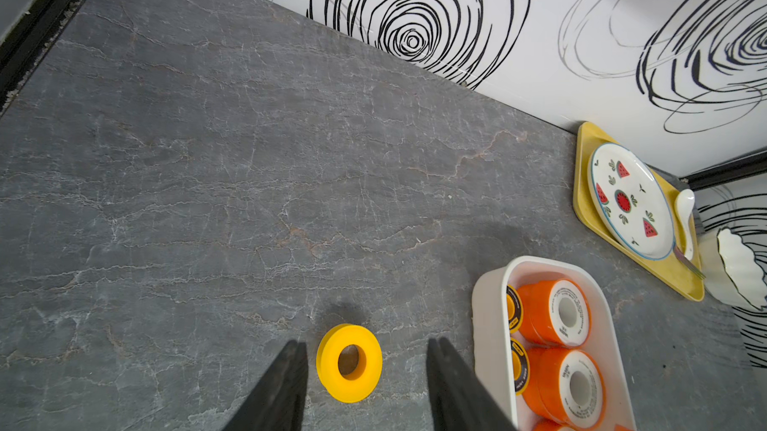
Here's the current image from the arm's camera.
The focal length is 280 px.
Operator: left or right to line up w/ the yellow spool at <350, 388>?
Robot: Confirmed: left.
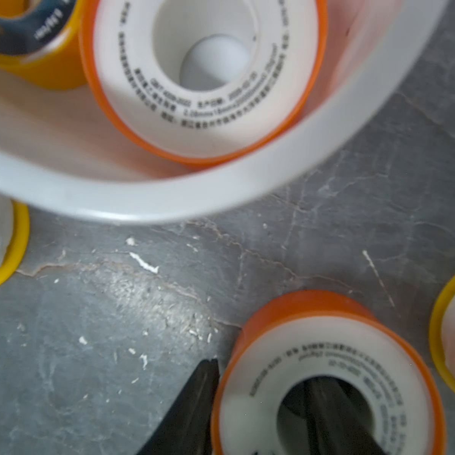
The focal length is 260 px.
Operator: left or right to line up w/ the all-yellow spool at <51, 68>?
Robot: Confirmed: left.
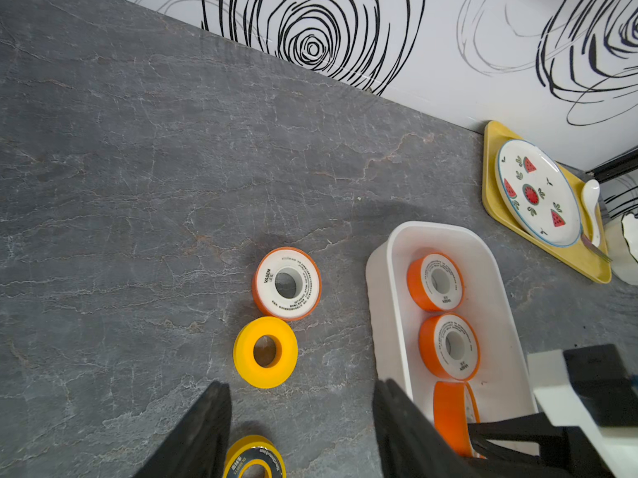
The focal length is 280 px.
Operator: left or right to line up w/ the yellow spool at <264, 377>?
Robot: Confirmed: left.
